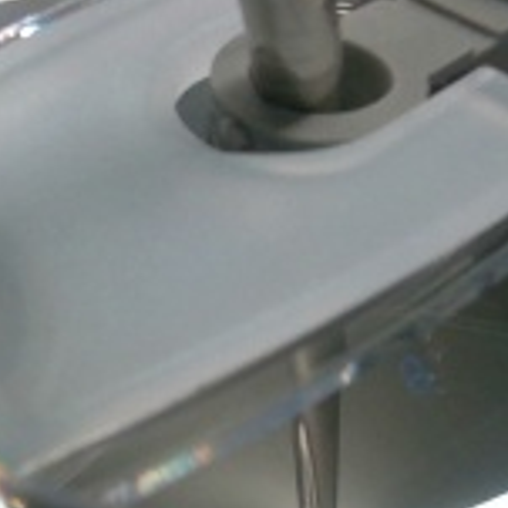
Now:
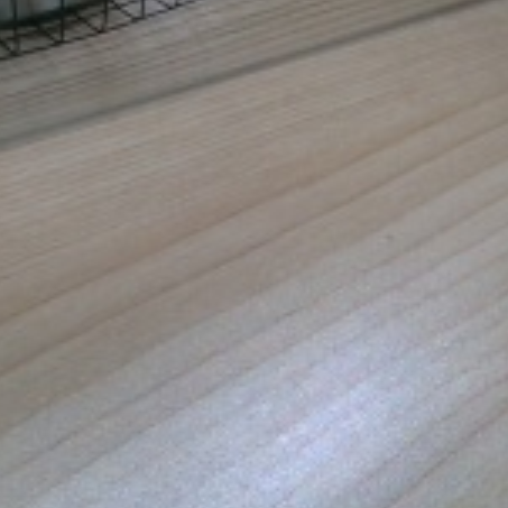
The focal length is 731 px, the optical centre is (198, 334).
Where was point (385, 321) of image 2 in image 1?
out of view
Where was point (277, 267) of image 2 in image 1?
out of view
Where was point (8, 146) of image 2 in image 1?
out of view
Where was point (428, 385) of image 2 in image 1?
out of view
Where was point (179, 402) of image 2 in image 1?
out of view
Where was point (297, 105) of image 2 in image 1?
out of view
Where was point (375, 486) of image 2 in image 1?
out of view
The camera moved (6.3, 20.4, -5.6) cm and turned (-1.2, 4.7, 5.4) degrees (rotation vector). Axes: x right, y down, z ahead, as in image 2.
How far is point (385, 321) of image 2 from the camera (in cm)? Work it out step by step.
In image 1: out of view, so can't triangulate
Depth ≈ 16.1 cm
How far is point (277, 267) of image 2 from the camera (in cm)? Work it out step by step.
In image 1: out of view, so can't triangulate
Depth ≈ 16.7 cm
